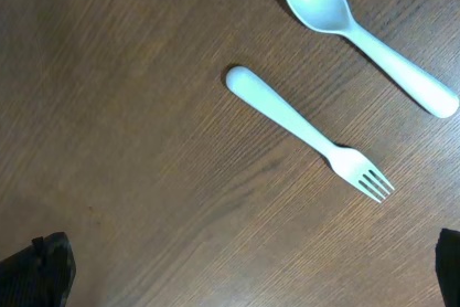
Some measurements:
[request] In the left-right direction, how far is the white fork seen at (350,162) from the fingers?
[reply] Roughly 85 millimetres to the right.
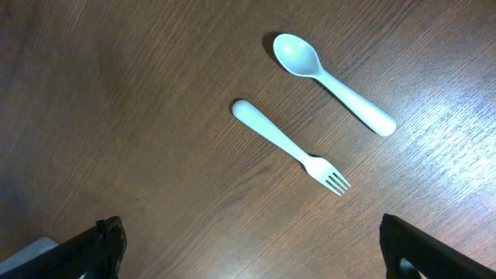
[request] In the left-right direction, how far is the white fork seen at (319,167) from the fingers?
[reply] Roughly 85 millimetres to the right.
